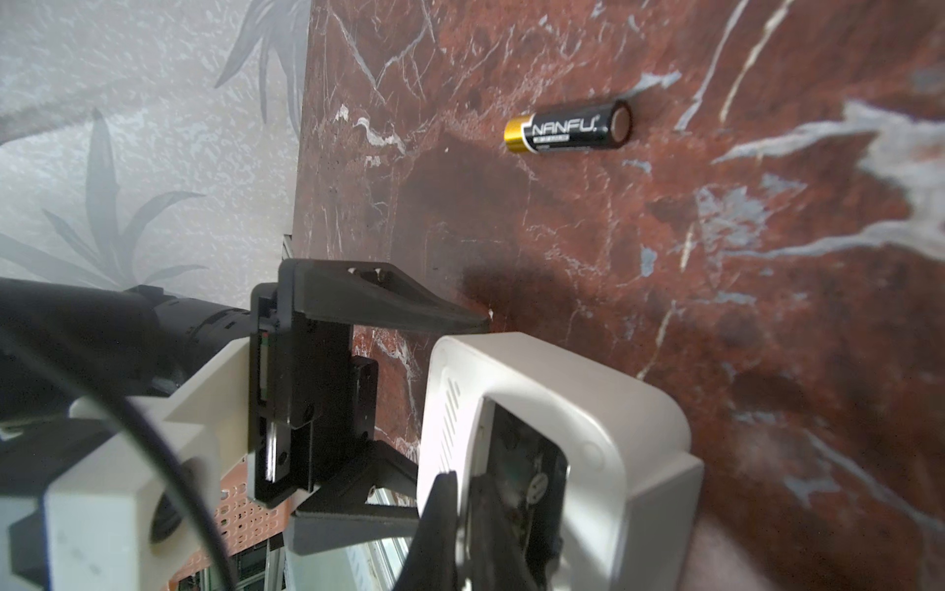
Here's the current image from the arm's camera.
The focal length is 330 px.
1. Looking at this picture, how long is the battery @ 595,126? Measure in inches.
1.9 inches.
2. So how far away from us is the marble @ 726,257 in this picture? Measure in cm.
9.1 centimetres.
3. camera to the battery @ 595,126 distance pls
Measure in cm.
10.7 centimetres.
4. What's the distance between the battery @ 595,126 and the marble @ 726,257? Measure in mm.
53 millimetres.
